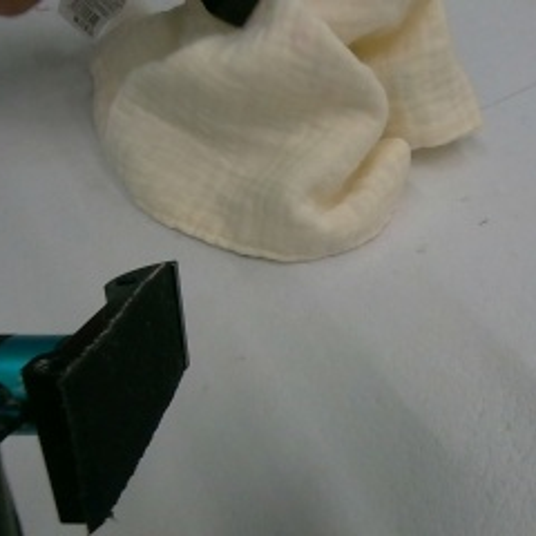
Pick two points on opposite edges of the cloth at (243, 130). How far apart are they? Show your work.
Physical span ≈ 15.9 cm
Endpoints: (99, 130), (472, 130)
Span in the image = 472 - 99 = 373 px
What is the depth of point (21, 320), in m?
0.160
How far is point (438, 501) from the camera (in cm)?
12.9
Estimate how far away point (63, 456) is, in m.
0.063
